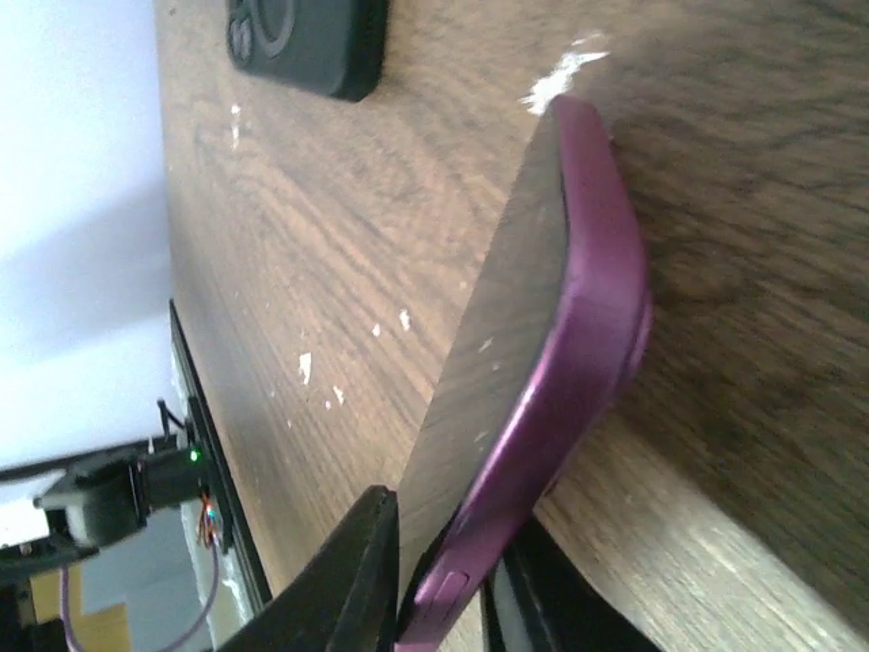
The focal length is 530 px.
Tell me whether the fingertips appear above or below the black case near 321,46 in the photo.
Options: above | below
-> below
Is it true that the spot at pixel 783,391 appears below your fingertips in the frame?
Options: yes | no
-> no
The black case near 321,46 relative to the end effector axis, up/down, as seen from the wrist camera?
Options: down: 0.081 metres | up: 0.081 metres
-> up: 0.081 metres
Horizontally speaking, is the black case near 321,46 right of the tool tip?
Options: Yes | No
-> No
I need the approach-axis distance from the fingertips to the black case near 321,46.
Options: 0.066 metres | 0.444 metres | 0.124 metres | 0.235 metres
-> 0.124 metres
